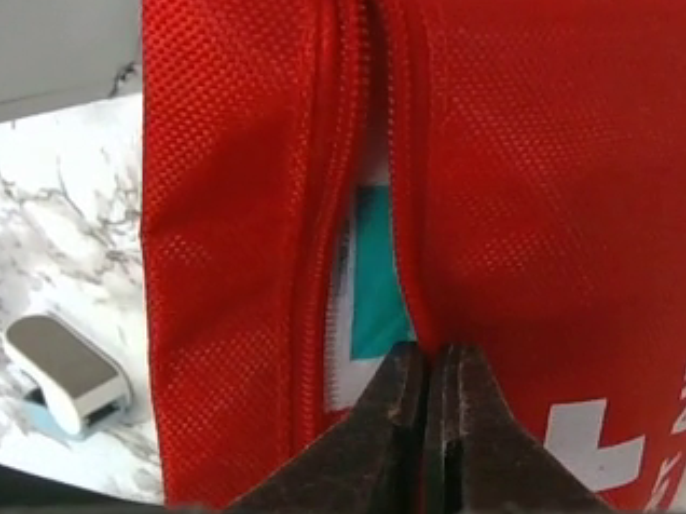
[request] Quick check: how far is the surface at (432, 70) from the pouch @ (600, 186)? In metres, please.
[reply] Around 0.036m, point to point.
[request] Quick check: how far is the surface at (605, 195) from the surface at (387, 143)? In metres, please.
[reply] Around 0.039m, point to point.
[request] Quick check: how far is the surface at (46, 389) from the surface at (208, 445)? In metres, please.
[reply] Around 0.274m, point to point.
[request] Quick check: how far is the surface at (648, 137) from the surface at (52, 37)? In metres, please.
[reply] Around 0.197m, point to point.
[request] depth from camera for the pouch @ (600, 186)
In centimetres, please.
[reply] That's 13.8cm.
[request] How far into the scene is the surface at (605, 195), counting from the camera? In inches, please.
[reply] Close to 5.5in.
